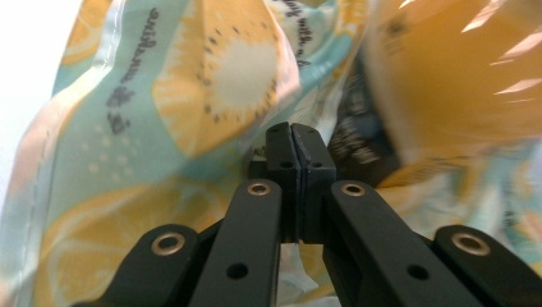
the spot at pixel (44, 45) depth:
21.2 centimetres.
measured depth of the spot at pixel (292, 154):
9.3 centimetres.
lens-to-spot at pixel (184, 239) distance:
6.2 centimetres.
